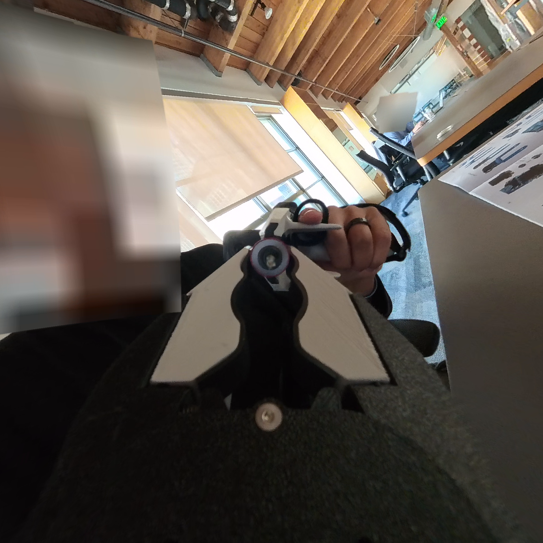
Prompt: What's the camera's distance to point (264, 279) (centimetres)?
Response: Close to 35.4 centimetres.

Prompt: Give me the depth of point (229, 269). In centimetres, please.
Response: It's roughly 10.9 centimetres from the lens.

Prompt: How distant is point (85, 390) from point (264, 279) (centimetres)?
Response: That's roughly 24.4 centimetres.

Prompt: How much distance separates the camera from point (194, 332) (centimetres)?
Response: Approximately 7.7 centimetres.

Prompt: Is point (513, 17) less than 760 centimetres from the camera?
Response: yes

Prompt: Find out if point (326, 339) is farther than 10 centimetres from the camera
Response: no

